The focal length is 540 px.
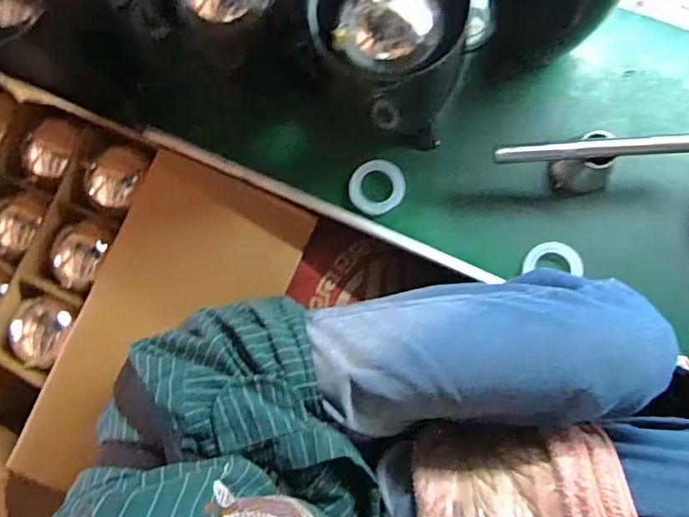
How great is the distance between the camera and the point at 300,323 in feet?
1.641

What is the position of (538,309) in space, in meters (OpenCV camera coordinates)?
(0.158, 0.041, 0.437)

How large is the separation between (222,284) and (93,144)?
25.6 centimetres

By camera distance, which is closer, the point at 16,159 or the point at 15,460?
the point at 15,460

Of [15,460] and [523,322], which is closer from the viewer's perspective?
[523,322]

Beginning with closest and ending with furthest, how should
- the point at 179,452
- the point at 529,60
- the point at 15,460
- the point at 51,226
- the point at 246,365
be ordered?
1. the point at 179,452
2. the point at 246,365
3. the point at 529,60
4. the point at 15,460
5. the point at 51,226

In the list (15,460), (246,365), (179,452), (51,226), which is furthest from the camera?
(51,226)

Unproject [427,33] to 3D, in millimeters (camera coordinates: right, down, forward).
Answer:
(70, -190, 460)

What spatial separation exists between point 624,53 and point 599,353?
379 millimetres

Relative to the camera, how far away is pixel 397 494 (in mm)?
515

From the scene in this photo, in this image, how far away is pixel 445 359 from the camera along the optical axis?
44.9 centimetres

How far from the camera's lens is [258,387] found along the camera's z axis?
445 mm

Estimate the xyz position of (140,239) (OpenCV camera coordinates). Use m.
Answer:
(-0.251, -0.023, 0.670)

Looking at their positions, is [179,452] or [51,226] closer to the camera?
[179,452]

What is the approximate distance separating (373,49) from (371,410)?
319 millimetres

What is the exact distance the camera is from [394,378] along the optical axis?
0.448 meters

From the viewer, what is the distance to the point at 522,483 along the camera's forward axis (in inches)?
18.10

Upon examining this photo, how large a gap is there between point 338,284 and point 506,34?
0.334 m

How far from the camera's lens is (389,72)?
1.544ft

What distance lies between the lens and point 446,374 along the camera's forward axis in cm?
44.7

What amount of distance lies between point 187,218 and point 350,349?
31.1cm

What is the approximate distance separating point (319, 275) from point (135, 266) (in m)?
0.227

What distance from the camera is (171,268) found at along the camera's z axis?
2.211 ft
